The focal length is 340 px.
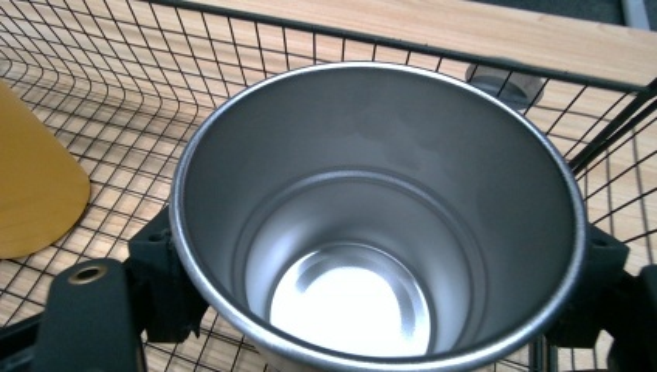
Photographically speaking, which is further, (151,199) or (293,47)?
(293,47)

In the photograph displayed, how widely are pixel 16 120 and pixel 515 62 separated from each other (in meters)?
0.196

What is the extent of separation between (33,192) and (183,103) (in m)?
0.098

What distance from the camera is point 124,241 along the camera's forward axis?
169 millimetres

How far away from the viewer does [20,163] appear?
0.136 meters

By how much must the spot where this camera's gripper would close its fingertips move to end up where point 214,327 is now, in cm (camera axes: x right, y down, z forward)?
(-5.9, 5.4, 3.5)

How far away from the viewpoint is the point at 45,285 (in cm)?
15.8

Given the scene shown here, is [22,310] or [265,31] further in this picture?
[265,31]

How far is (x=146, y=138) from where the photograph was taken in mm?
203

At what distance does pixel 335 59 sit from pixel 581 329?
0.681ft

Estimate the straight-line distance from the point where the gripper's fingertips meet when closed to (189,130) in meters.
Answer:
0.139

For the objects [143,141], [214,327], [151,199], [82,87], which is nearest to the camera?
[214,327]

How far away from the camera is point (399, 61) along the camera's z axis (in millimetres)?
236

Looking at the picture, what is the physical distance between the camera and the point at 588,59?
0.761 ft

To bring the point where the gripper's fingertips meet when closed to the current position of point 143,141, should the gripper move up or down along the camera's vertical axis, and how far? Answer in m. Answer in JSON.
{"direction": "up", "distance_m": 0.035}

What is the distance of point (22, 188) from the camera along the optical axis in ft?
0.459

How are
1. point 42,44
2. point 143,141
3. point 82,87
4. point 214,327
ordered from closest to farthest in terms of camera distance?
1. point 214,327
2. point 143,141
3. point 82,87
4. point 42,44

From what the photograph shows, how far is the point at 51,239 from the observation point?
16.4 centimetres

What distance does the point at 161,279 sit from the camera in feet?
0.233

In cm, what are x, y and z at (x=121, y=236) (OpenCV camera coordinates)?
(-10.4, 2.5, 17.0)

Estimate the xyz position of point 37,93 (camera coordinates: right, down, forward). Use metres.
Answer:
(-0.191, -0.062, 0.221)

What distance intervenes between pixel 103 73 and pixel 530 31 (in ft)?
1.011

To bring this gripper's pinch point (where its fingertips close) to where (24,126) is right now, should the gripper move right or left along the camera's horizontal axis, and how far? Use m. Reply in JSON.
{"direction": "left", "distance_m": 0.133}

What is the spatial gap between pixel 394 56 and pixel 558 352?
19.6 centimetres

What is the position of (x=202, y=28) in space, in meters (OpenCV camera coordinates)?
(-0.094, -0.120, 0.253)

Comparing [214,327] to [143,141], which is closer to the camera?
[214,327]

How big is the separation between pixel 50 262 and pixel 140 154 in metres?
0.070
